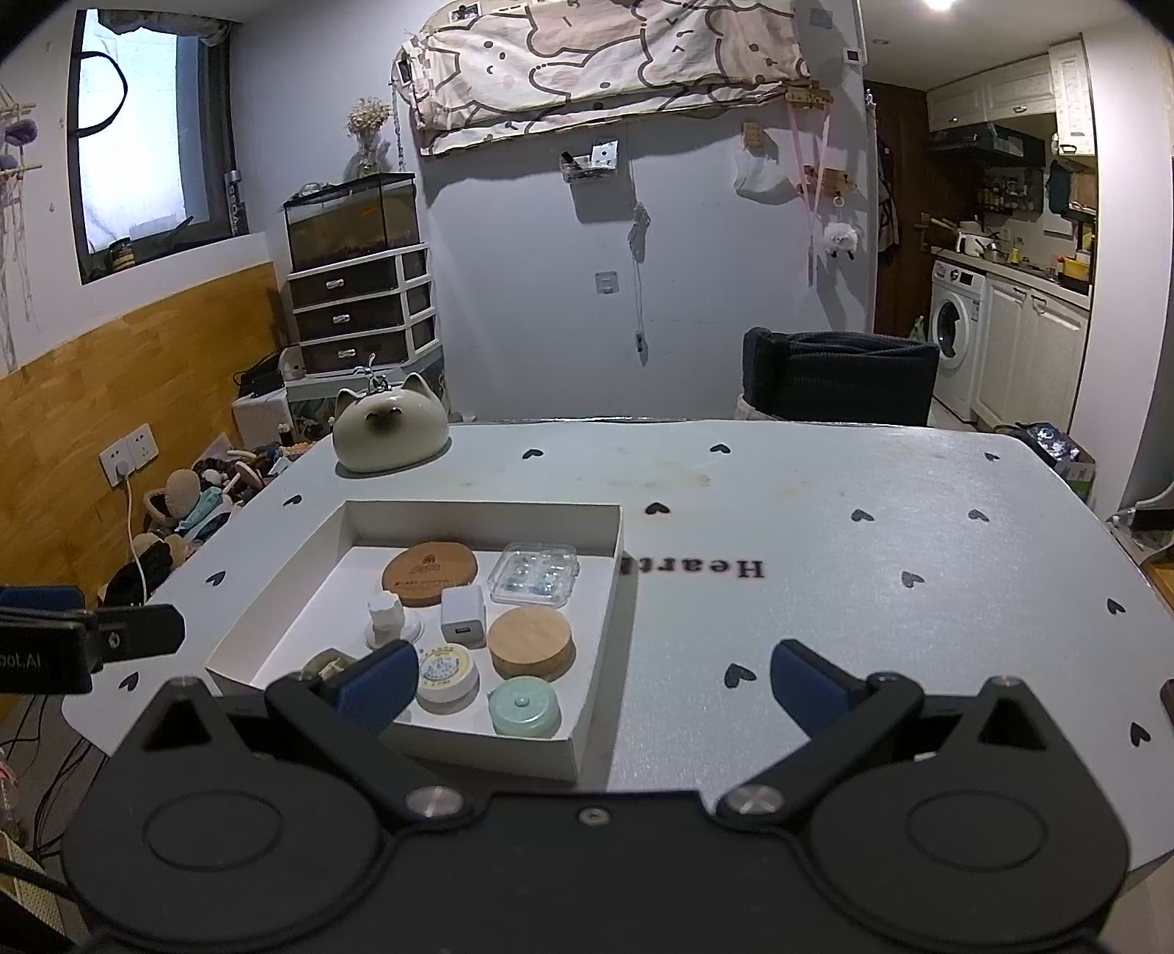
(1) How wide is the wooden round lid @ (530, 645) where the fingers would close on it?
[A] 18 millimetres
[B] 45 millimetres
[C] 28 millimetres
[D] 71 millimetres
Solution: [D] 71 millimetres
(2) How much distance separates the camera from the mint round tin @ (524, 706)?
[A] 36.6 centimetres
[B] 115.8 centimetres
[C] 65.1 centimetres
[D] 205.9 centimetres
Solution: [A] 36.6 centimetres
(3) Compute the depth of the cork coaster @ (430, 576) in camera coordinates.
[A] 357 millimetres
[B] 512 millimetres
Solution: [B] 512 millimetres
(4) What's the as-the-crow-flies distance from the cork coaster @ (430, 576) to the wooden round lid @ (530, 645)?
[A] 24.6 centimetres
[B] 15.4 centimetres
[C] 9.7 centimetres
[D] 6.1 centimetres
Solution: [B] 15.4 centimetres
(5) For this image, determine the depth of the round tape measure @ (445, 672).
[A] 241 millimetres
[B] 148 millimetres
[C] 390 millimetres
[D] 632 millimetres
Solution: [C] 390 millimetres
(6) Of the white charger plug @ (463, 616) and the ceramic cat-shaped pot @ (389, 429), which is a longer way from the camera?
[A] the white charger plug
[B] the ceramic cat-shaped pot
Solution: [B] the ceramic cat-shaped pot
